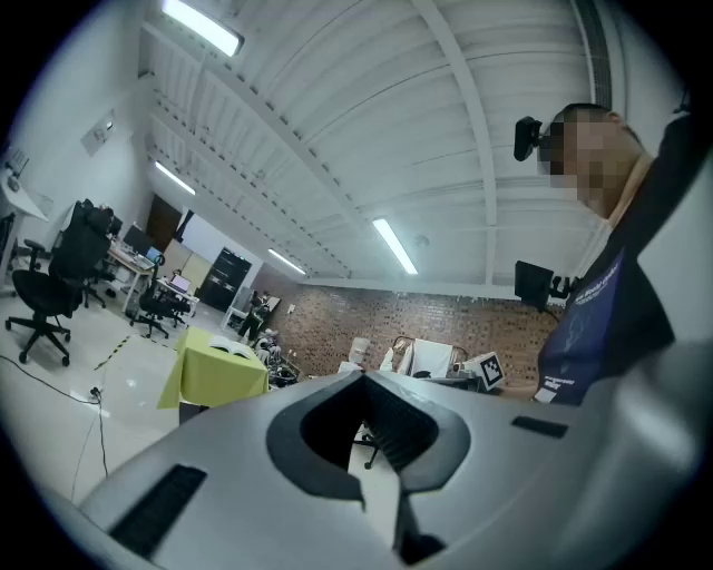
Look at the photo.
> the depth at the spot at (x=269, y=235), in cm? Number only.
412.5
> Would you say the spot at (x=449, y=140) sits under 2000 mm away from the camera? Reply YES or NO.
YES
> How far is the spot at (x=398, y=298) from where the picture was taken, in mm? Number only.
3313
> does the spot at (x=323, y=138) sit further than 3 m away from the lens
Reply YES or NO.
NO
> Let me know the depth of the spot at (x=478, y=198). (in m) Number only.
1.526
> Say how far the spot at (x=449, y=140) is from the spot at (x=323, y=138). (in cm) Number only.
130.1
